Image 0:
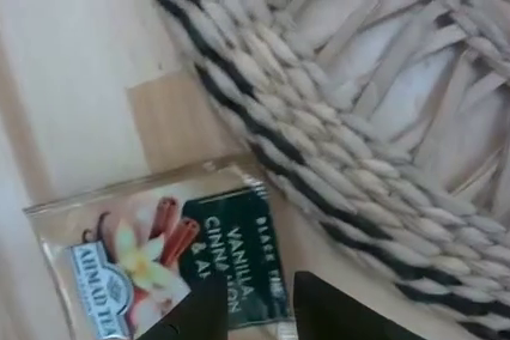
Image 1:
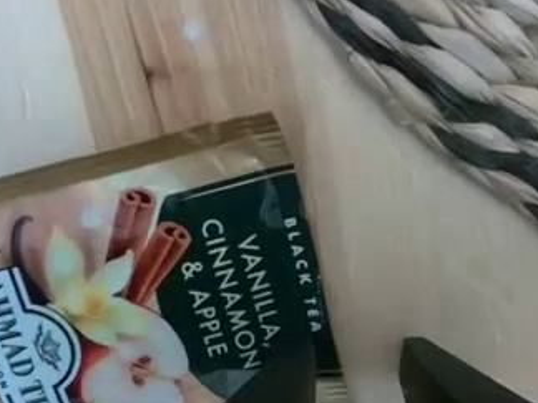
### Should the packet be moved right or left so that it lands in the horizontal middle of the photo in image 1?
right

